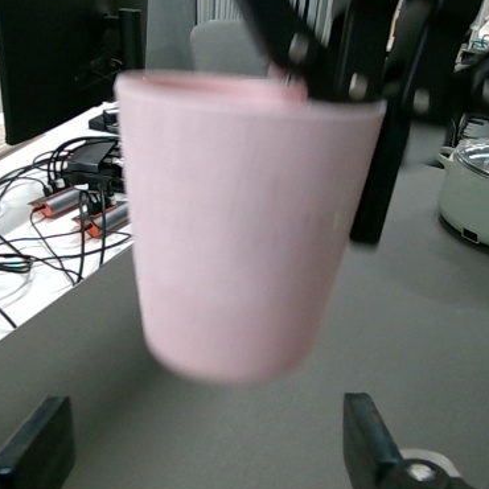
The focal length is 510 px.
(1) I want to know the distance between the gripper fingertips and the pink cup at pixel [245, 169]. Round it.
Solution: about 3 inches
